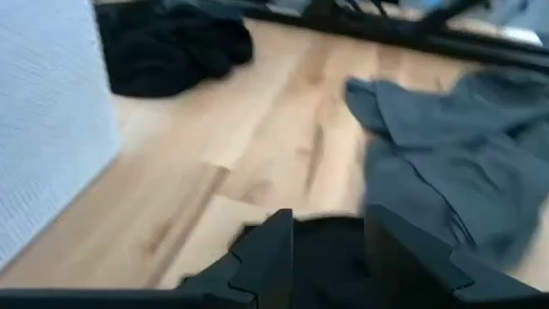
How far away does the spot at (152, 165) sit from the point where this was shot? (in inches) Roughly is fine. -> about 12 in
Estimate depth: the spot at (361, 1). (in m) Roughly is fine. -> about 0.56 m
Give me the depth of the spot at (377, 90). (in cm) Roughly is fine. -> about 39 cm
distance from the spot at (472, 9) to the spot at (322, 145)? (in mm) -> about 319 mm
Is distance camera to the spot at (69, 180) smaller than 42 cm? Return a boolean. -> true
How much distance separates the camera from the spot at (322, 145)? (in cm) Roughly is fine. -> about 34 cm
